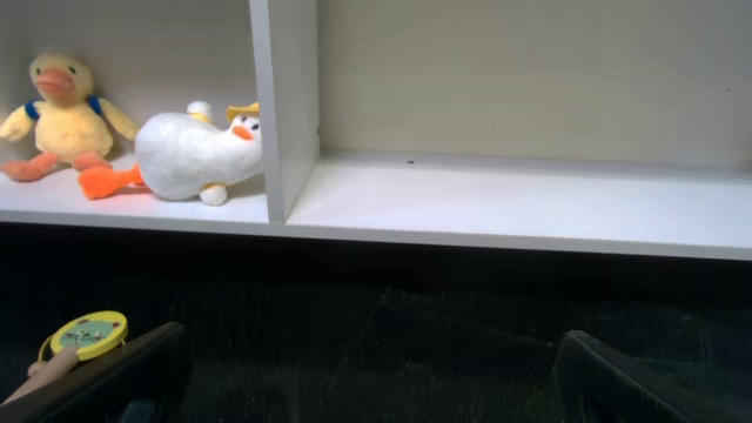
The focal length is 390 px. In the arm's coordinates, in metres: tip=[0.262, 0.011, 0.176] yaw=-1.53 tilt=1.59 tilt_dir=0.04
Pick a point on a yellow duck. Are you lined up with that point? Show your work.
Yellow duck: pixel (68, 115)
Going straight down, the gripper lands: below the image
Gap right in the image ≈ -0.311 m
Gap up in the image ≈ 0.303 m
Image right, in the arm's axes = (cos(yaw), sin(yaw)) = (cos(-1.53), sin(-1.53)) = (0.041, -0.999)
Image up, in the arm's axes = (-sin(yaw), cos(yaw)) = (0.999, 0.041)
Move = gap right × image right + gap up × image up = -0.311 × (0.041, -0.999) + 0.303 × (0.999, 0.041) = (0.290, 0.323) m
Target = tip + move = (0.262, 0.011) + (0.290, 0.323) = (0.552, 0.334) m
Length of the move = √(0.290² + 0.323²) = 0.434 m
Lined up (within 0.02 m)? 0.434 ≥ 0.02, so no
